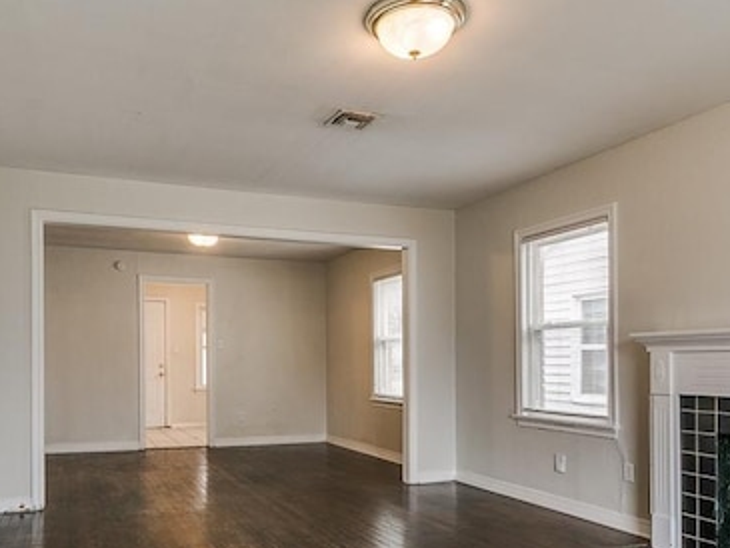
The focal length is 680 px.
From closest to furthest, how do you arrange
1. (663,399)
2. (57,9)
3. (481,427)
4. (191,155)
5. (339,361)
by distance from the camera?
(57,9) < (663,399) < (191,155) < (481,427) < (339,361)

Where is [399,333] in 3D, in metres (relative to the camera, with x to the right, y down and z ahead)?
(0.38, 0.69, 7.69)

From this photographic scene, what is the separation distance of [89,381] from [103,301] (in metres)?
0.99

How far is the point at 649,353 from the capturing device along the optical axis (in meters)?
4.20

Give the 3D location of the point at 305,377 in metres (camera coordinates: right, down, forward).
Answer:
(-0.82, 1.43, 9.21)

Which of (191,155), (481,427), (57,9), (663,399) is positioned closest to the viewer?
(57,9)

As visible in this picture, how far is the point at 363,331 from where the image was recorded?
828 cm

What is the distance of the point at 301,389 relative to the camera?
918 centimetres

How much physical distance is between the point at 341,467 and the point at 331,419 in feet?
7.06

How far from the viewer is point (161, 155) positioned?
186 inches

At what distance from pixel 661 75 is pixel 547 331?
2209mm

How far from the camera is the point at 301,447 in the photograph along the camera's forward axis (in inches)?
338

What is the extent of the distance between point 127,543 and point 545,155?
3.70 metres

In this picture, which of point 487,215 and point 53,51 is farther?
point 487,215

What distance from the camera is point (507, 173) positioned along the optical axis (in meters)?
5.23

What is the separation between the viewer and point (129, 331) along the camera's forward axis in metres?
8.33

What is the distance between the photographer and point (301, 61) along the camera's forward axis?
132 inches

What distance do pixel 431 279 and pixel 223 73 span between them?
3290mm

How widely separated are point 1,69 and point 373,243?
11.1ft

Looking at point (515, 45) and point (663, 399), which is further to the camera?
point (663, 399)

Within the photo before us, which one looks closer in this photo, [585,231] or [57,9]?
[57,9]

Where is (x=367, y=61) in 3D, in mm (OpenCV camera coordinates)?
(6, -987, 3362)

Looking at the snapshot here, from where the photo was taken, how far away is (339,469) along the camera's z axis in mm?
6842
